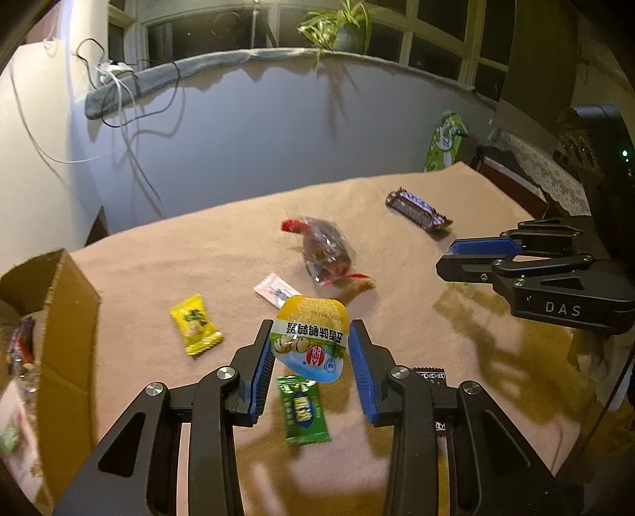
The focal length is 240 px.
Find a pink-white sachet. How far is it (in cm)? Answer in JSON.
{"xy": [274, 289], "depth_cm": 18.3}
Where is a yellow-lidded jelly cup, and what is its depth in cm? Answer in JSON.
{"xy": [309, 337], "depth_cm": 10.6}
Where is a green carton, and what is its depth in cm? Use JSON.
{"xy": [446, 139], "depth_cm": 68.2}
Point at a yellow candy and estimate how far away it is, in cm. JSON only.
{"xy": [195, 323], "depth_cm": 15.1}
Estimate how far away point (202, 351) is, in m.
0.146
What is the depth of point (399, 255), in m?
0.220
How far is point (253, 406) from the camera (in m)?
0.068
